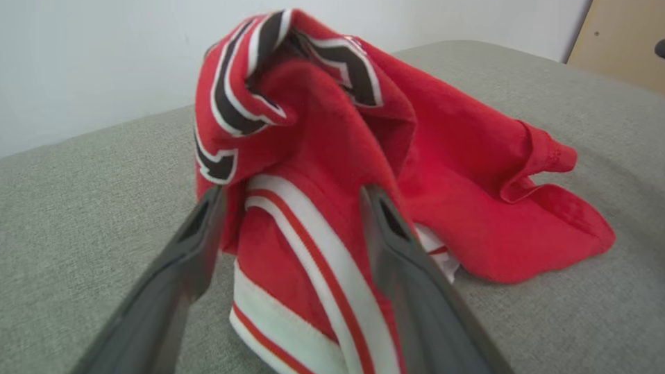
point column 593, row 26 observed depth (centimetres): 113.6
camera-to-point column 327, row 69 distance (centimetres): 10.3
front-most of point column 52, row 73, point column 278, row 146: point column 278, row 146
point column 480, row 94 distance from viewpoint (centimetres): 43.1
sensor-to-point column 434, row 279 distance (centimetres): 7.6
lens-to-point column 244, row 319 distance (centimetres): 13.3
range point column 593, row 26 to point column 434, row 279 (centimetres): 143.9
